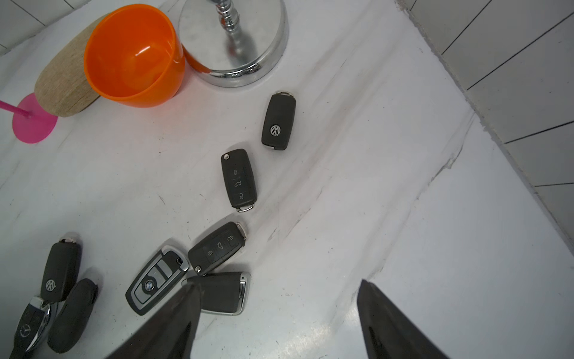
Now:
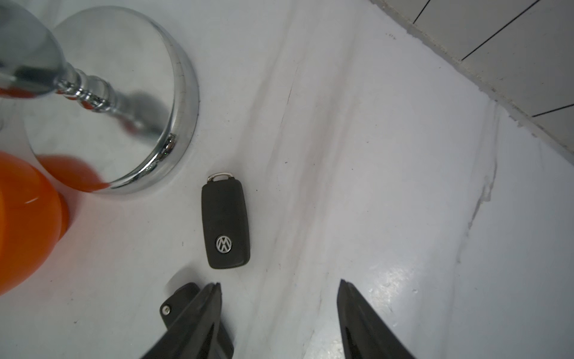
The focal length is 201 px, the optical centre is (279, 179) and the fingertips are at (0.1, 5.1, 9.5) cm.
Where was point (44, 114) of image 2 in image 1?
[194, 19]
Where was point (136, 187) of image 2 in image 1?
[226, 84]
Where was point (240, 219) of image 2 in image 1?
[290, 121]
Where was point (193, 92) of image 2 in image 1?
[283, 41]
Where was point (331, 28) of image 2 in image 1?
[383, 33]
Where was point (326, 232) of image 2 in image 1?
[338, 152]
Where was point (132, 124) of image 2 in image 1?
[235, 48]
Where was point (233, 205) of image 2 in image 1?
[289, 110]
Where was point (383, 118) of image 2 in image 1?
[398, 98]
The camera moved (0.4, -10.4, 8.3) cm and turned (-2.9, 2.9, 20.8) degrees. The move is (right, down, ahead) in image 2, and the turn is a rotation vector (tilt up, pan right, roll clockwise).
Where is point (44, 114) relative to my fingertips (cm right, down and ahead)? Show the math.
Match in image 1: (194, 19)
Lens distortion: small, but non-square pixels can throw off triangulation
Depth ≈ 16.8 cm
Right of the camera ≈ -19.7 cm
Down from the camera ≈ -5.1 cm
From the fingertips = (right, down, depth) - fingertips = (-19.7, -5.1, 16.8) - (0.1, 5.1, 9.5) = (-19.8, -10.2, 7.3) cm
Between the fingers? no
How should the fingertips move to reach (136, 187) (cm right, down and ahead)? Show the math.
Match in image 1: (226, 84)
Lens distortion: small, but non-square pixels can throw off triangulation
Depth ≈ 17.1 cm
Right of the camera = (x - centre x) · depth / focal length = (136 - 279) · 17.1 / 201 = -12.2 cm
Down from the camera = (y - centre y) · depth / focal length = (187 - 179) · 17.1 / 201 = 0.7 cm
From the fingertips = (right, down, depth) - fingertips = (-12.2, 0.7, 17.1) - (0.1, 5.1, 9.5) = (-12.3, -4.4, 7.6) cm
Between the fingers? no
